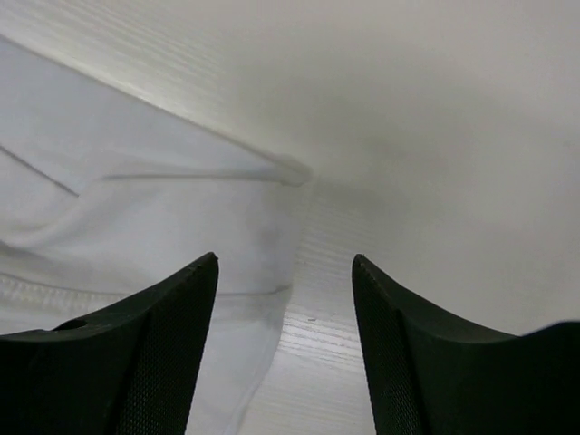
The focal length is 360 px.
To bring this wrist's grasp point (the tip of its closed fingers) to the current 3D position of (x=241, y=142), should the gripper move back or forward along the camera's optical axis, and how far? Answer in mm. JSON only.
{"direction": "forward", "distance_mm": 50}

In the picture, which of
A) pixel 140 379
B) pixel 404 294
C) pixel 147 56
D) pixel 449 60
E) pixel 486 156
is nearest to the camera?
pixel 140 379

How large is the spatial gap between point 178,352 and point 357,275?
0.065 metres

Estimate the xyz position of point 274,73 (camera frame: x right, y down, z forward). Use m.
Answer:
(-0.013, -0.077, 0.193)

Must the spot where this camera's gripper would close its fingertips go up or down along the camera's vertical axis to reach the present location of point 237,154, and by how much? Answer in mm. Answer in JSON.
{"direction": "up", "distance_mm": 53}

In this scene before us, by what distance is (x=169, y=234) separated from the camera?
205 mm

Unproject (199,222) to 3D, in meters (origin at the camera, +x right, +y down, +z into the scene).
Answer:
(-0.057, 0.004, 0.206)

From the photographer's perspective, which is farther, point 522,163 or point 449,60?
point 522,163

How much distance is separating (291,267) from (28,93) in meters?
0.167

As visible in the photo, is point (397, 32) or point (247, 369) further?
point (247, 369)

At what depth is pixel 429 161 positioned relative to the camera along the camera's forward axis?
0.732 ft

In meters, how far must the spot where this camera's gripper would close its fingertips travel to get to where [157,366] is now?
0.072

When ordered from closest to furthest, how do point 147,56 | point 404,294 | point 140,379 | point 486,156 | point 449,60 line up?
point 140,379
point 404,294
point 147,56
point 449,60
point 486,156

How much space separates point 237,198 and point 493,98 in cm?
17.0

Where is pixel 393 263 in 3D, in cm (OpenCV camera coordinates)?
(6.4, 3.2, 23.7)

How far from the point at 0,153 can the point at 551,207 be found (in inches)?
13.35

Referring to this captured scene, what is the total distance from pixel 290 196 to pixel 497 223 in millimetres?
148

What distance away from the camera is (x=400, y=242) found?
0.234 metres

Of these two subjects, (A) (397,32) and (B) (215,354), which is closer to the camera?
(A) (397,32)

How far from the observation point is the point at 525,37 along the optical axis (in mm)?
214

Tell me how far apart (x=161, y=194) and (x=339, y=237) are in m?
0.109

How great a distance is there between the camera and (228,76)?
189mm

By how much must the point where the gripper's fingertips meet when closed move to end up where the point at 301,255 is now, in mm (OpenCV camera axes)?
(8, 6, 74)

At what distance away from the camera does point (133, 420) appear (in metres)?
0.076

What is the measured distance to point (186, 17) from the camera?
17.8 cm

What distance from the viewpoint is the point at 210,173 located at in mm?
200

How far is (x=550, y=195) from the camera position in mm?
247
